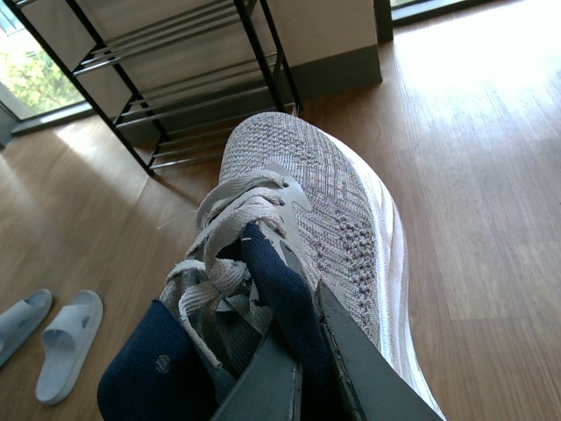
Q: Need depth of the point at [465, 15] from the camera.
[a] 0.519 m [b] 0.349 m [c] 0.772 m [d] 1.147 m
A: d
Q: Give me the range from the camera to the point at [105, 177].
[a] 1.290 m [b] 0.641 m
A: a
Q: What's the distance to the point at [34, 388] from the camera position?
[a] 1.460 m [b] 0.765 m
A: b
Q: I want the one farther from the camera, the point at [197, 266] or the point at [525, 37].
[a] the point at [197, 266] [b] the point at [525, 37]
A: b
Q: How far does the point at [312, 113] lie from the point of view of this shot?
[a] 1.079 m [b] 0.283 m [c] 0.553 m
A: a
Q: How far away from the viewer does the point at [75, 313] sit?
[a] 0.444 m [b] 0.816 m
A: b
